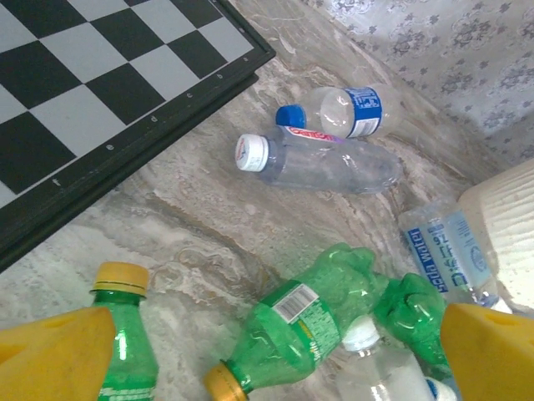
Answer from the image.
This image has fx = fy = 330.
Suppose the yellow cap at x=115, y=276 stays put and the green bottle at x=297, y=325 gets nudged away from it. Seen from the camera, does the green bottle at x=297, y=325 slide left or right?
Right.

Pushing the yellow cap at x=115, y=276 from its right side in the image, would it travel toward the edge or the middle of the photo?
The edge.

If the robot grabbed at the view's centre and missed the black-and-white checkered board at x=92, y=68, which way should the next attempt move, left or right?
Left.

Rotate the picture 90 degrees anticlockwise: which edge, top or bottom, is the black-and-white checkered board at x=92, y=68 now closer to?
Bottom.

